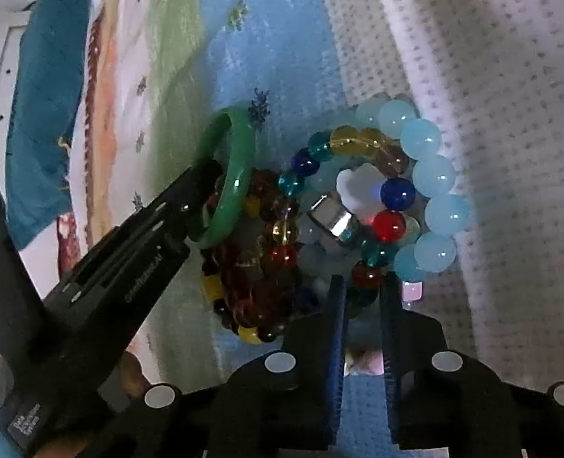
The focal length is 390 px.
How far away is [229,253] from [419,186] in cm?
12.1

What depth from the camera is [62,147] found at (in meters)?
0.656

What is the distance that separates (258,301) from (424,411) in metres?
0.111

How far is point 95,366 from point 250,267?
87mm

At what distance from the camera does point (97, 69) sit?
1.873ft

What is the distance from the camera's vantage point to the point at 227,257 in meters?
0.199

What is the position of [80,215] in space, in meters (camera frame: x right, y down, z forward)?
(-0.363, -0.016, 0.627)

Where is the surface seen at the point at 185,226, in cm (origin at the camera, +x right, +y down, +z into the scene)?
(-4.6, -0.1, 18.2)

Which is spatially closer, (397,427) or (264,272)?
(397,427)

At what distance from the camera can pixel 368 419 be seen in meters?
0.132

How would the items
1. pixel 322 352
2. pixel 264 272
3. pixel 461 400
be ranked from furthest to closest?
pixel 264 272
pixel 322 352
pixel 461 400

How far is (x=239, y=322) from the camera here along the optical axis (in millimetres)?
185

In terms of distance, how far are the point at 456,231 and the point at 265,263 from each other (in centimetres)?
8.5

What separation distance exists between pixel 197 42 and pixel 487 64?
20.6cm

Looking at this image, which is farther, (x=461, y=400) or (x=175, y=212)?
(x=175, y=212)

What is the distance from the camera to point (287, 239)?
0.148 meters

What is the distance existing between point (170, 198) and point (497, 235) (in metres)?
0.158

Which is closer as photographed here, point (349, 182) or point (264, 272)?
point (349, 182)

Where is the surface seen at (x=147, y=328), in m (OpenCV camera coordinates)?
(-0.119, 0.085, 0.317)

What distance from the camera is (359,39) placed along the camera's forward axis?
4.73 inches

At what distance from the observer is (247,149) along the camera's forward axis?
0.165 m

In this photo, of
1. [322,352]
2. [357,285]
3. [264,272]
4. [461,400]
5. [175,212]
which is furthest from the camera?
[175,212]

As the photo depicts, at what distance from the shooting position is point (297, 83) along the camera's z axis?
0.493 ft
